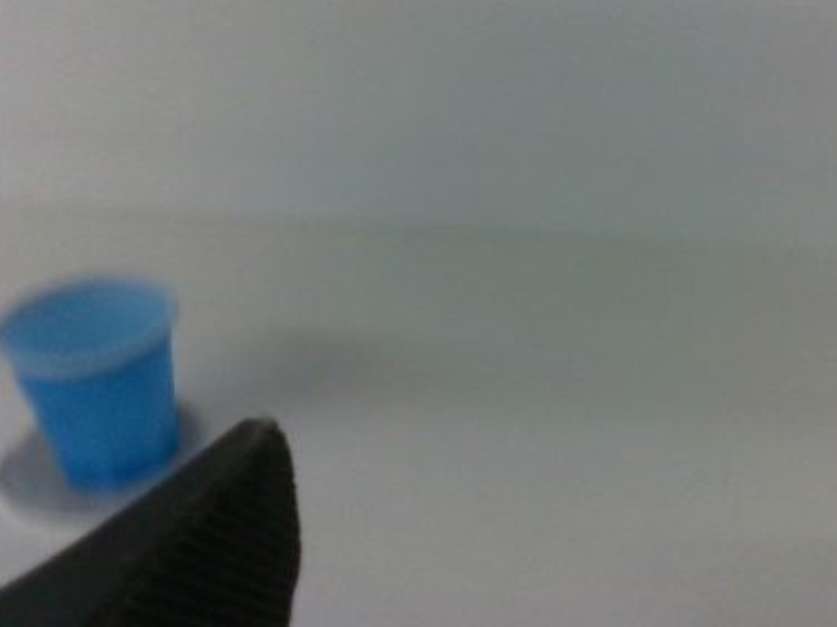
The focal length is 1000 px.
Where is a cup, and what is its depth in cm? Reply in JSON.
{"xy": [96, 380], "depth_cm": 40.1}
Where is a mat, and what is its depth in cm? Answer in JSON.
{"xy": [32, 482], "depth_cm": 44.1}
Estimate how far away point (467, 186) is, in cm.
65.7
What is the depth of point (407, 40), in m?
0.611
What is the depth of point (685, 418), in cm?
49.9
